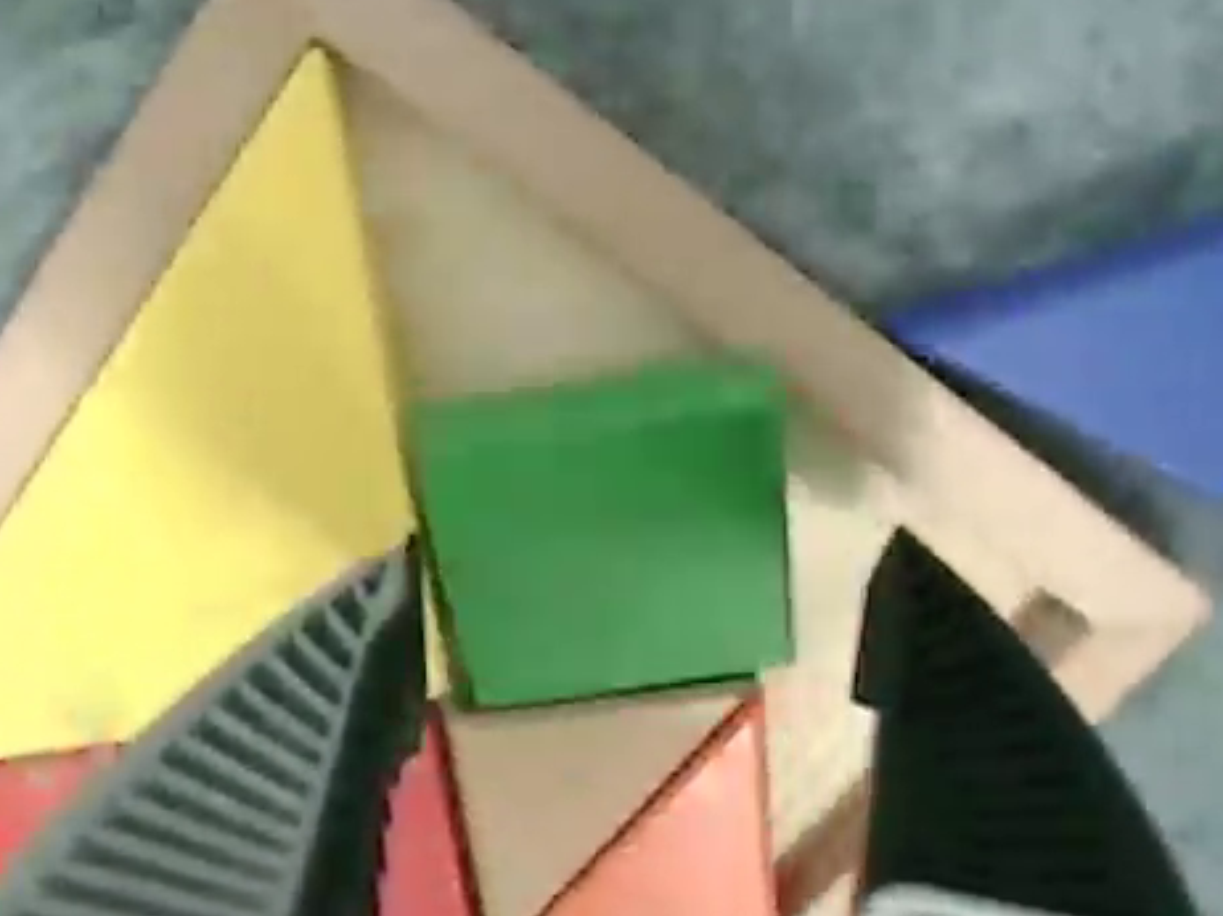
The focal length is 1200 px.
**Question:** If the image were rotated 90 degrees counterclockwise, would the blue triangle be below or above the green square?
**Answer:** Above

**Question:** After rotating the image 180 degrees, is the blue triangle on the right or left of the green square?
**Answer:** Left

